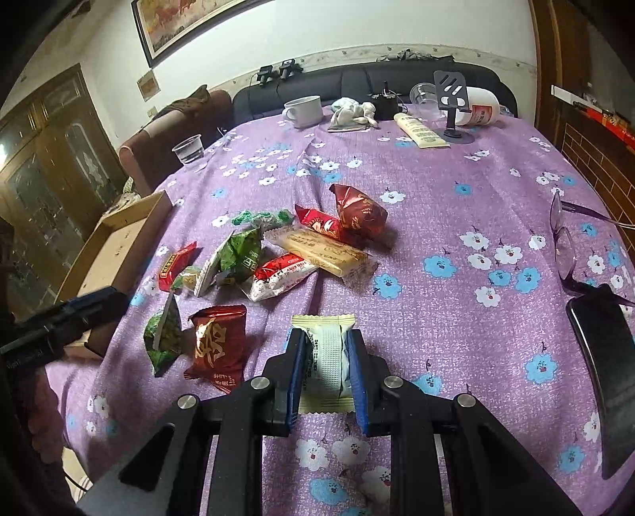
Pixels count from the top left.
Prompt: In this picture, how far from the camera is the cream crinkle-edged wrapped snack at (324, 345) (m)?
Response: Around 0.114 m.

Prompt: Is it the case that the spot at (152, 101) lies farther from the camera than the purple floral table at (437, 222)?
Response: yep

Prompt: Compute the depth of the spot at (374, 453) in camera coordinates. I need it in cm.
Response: It's 10.8 cm away.

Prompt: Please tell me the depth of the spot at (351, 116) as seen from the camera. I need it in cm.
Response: The depth is 41.0 cm.

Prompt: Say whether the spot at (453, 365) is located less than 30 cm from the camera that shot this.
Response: yep

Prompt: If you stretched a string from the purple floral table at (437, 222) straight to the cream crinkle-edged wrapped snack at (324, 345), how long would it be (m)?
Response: roughly 0.167 m

